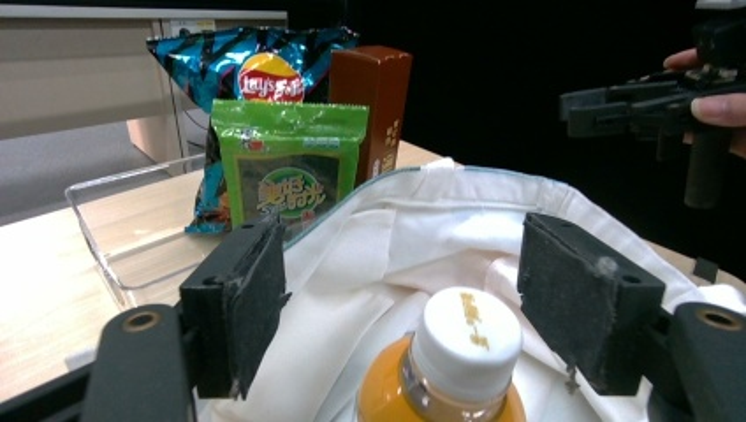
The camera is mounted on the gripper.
(1) If a photographer sorted just the bottle at <438, 377> and the crinkly green seaweed snack packet at <289, 141> into near and far layers, would the bottle at <438, 377> go in the background or the foreground?
[1] the foreground
[2] the background
Solution: 1
(2) If the two were slid sideways, each keeping its distance from the camera, until they overlapped in the picture, which of the crinkly green seaweed snack packet at <289, 141> or the white cap at <467, 341> would be on top?
[1] the white cap
[2] the crinkly green seaweed snack packet
Solution: 1
(3) Tap the bottle at <438, 377> on its left side, camera view. Does the bottle at <438, 377> end up closer or farther, relative to the crinkly green seaweed snack packet at <289, 141>?
[1] farther
[2] closer
Solution: 1
(4) To shift a digital zoom from framing the crinkly green seaweed snack packet at <289, 141> to framing the bottle at <438, 377>, which horizontal direction must the view pan in the image, right or left?
[1] right
[2] left
Solution: 1
(5) If a loop walks image rows from top to bottom, which of the bottle at <438, 377> or the crinkly green seaweed snack packet at <289, 141> does it hit first?
[1] the bottle
[2] the crinkly green seaweed snack packet
Solution: 2
